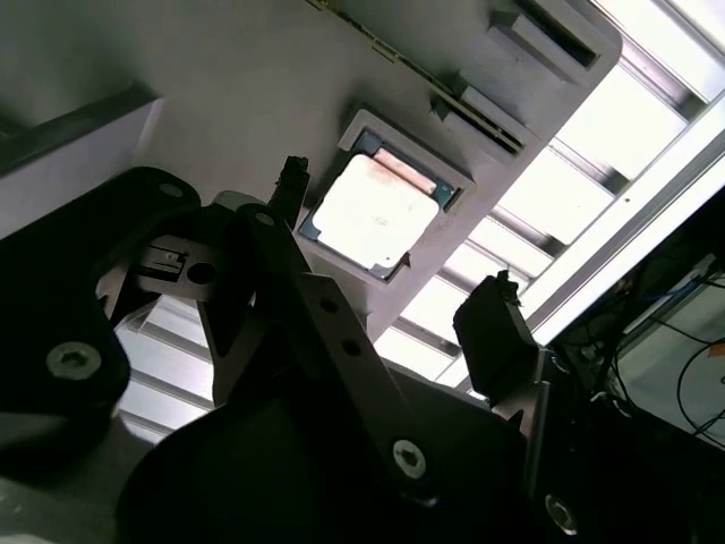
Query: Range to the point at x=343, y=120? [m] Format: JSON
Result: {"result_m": 0.18}
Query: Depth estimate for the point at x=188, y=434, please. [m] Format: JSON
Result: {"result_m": 0.06}
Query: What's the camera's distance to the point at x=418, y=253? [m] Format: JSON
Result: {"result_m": 0.22}
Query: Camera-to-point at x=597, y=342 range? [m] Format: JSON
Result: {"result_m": 1.27}
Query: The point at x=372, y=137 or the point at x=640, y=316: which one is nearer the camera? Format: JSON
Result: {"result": "point at x=372, y=137"}
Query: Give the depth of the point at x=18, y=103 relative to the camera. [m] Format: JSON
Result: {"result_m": 0.18}
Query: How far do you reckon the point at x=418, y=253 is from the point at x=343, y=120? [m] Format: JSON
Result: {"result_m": 0.07}
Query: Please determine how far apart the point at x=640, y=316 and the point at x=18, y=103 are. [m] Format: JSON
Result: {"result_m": 1.13}
